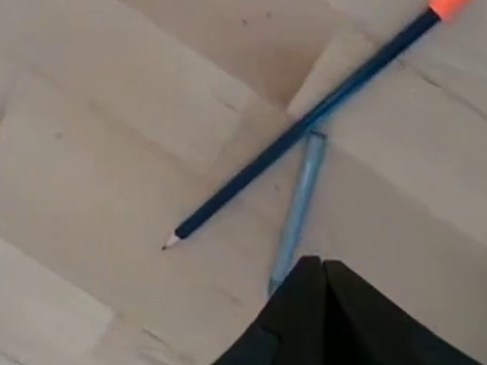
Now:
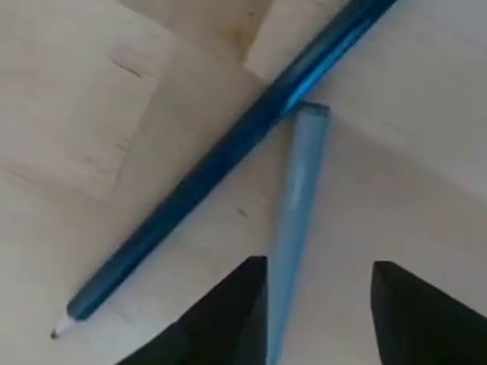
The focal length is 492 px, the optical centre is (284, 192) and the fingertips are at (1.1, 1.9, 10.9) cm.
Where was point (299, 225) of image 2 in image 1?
[306, 197]
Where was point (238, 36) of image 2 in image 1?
[283, 97]
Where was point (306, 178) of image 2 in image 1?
[313, 171]
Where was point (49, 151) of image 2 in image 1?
[181, 145]
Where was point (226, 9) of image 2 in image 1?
[280, 82]
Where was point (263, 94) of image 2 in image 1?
[294, 124]
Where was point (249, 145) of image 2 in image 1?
[284, 149]
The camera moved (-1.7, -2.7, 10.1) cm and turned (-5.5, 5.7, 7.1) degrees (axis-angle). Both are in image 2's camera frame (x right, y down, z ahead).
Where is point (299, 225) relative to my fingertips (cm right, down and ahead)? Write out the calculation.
In image 1: (306, 197)
Lens distortion: small
Corrected for the turn = (306, 197) rotated by (5.5, -5.7, -7.1) degrees = (255, 150)
Disparity in y = 150 - 225 = -75 px
Pixels from centre = 150 - 192 = -42 px
Depth = (focal length × move down - pixels from centre × move ahead) / disparity = (492 × (-2.7) - (-42) × 10.1) / (-75) = (-1328.4 - (-424.2)) / (-75) = -904.2 / (-75) = 12.1 cm
Right of the camera = (x - centre x) × depth / focal length = (299 - 284) × 12.1 / 492 = 0.4 cm
Down from the camera = (y - centre y) × depth / focal length = (225 - 192) × 12.1 / 492 = 0.8 cm
Offset = (right, down, depth) - fingertips = (0.4, 0.8, 12.1) - (1.1, 1.9, 10.9) = (-0.7, -1.1, 1.2) cm
If I closed now, would that point be between the fingertips? maybe
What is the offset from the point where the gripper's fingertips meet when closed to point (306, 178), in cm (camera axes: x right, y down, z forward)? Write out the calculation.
In image 1: (313, 171)
Lens distortion: small
Corrected for the turn = (313, 171) rotated by (5.5, -5.7, -7.1) degrees = (258, 123)
Disparity in y = 123 - 178 = -55 px
Pixels from centre = 123 - 192 = -69 px
Depth = (focal length × move down - pixels from centre × move ahead) / disparity = (492 × (-2.7) - (-69) × 10.1) / (-55) = (-1328.4 - (-696.9)) / (-55) = -631.5 / (-55) = 11.5 cm
Right of the camera = (x - centre x) × depth / focal length = (306 - 284) × 11.5 / 492 = 0.5 cm
Down from the camera = (y - centre y) × depth / focal length = (178 - 192) × 11.5 / 492 = -0.3 cm
Offset = (right, down, depth) - fingertips = (0.5, -0.3, 11.5) - (1.1, 1.9, 10.9) = (-0.6, -2.2, 0.6) cm
If I closed now, would that point be between the fingertips? no
